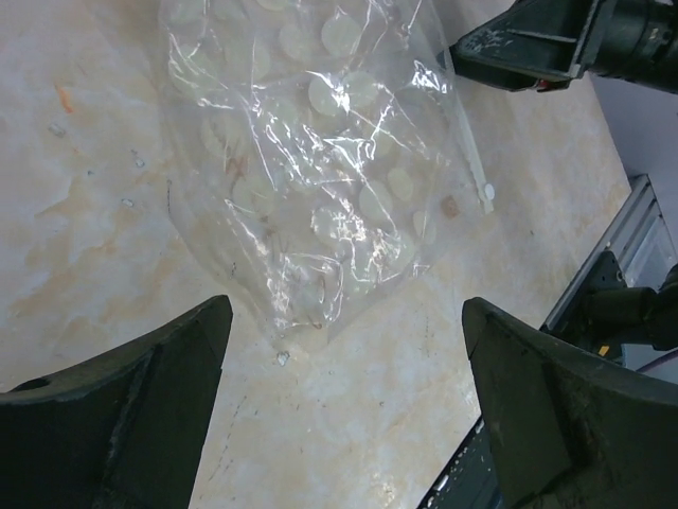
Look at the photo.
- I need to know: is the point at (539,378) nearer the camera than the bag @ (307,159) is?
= yes
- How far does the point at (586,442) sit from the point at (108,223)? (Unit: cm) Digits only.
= 22.8
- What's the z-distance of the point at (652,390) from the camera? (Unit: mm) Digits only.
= 68
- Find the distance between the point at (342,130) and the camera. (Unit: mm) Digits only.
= 315
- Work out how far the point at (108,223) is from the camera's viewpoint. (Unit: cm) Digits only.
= 21.8
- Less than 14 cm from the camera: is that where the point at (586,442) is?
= yes
